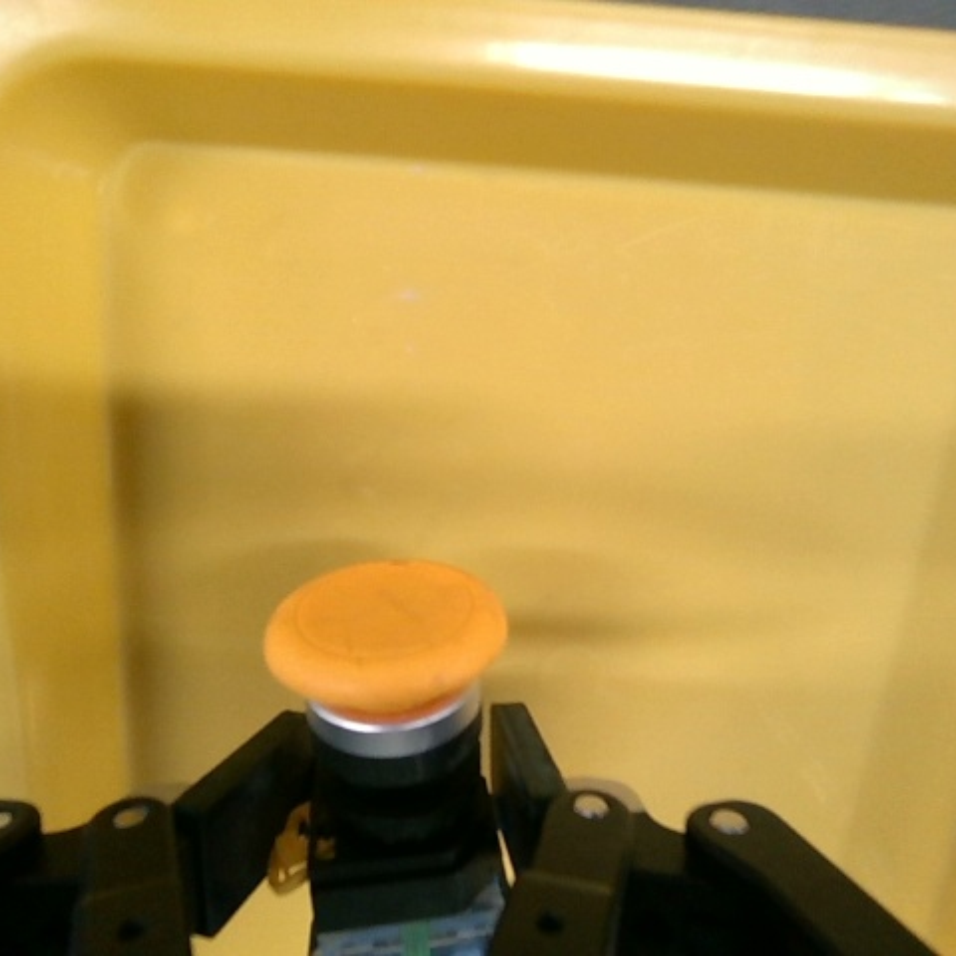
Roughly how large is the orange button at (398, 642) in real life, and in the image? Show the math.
Physical size ≈ 4.1 cm
Edges: (263, 642), (504, 642)
Size in the image = 504 − 263 = 241 px
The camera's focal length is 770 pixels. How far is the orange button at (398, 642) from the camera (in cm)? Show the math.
Distance from the camera = focal length × physical size ÷ size in the image = 770 × 4.1 ÷ 241 = 13.1 cm
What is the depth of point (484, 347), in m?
0.166
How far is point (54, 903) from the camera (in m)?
0.100
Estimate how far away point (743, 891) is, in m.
0.094
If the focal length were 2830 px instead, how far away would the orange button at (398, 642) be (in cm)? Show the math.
Distance from the camera = focal length × physical size ÷ size in the image = 2830 × 4.1 ÷ 241 = 48.1 cm
